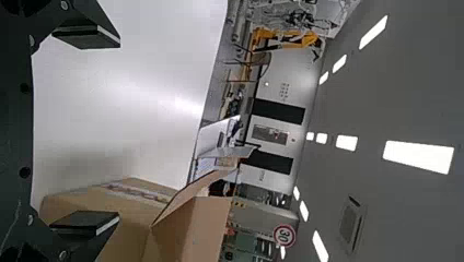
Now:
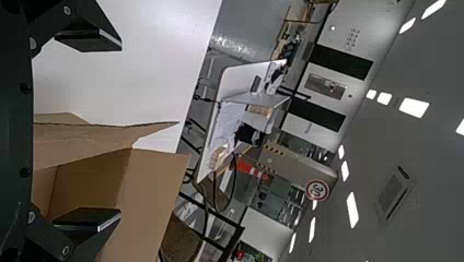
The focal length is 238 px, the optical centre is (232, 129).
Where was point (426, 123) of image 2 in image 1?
[360, 155]
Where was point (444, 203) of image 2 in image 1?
[393, 222]
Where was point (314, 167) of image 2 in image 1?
[275, 213]
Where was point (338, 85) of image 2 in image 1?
[281, 132]
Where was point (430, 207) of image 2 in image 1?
[384, 229]
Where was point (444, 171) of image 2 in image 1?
[385, 193]
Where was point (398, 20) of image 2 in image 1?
[316, 74]
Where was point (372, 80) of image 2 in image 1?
[308, 123]
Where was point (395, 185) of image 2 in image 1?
[350, 215]
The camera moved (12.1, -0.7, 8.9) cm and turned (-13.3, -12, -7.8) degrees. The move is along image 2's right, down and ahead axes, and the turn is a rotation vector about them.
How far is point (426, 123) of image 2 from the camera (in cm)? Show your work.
Match in image 1: (360, 155)
Lens distortion: small
Corrected for the turn = (360, 155) rotated by (13.3, 12, 7.8) degrees = (430, 123)
Parallax in x = 430 - 426 = 4 px, too small to triangulate
Depth ≈ 345.4 cm
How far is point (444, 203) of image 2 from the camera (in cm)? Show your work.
Match in image 1: (393, 222)
Lens distortion: small
Corrected for the turn = (393, 222) rotated by (13.3, 12, 7.8) degrees = (448, 199)
Parallax in x = 448 - 444 = 4 px, too small to triangulate
Depth ≈ 241.4 cm
